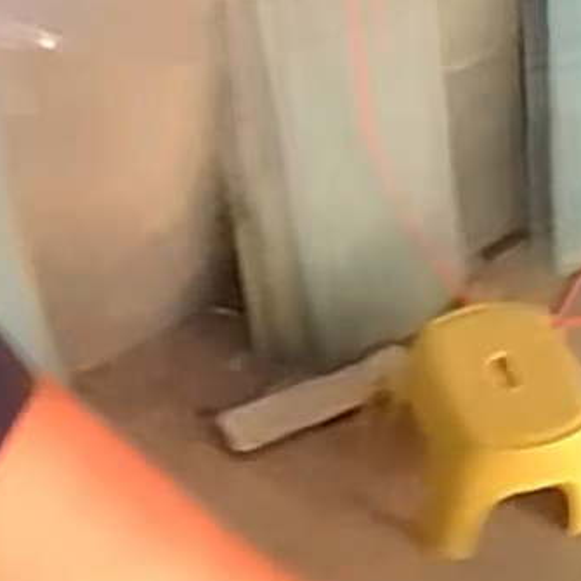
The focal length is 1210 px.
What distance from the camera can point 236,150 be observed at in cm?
192.3

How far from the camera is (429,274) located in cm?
221.9

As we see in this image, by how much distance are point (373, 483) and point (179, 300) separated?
0.517 meters

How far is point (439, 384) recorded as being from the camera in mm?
1802

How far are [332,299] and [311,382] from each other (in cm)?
18.0

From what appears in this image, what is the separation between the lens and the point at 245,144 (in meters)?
1.924

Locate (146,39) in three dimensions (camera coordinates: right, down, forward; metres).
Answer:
(-0.215, -0.375, 1.806)

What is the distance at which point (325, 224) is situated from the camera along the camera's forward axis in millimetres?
2076

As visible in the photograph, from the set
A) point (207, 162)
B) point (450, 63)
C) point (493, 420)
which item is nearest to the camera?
point (493, 420)

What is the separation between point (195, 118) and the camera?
1884 mm

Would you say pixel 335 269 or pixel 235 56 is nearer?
pixel 235 56

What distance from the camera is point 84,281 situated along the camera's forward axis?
6.848 ft

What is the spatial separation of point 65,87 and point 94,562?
4.691ft

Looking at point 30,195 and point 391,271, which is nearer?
point 30,195

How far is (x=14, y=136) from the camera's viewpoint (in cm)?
189.7

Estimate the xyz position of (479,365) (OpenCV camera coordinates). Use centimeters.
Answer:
(27.8, 11.0, 178.3)

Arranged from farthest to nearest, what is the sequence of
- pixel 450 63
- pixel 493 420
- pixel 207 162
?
pixel 450 63, pixel 207 162, pixel 493 420

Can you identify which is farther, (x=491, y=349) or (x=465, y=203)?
(x=465, y=203)

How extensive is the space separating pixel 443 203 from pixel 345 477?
598 millimetres

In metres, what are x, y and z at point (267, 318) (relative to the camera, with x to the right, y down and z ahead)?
(-0.040, 0.049, 2.161)

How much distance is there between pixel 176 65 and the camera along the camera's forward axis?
1.830 meters

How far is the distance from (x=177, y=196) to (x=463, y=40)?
59.3 centimetres

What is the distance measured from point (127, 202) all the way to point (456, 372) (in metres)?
0.592
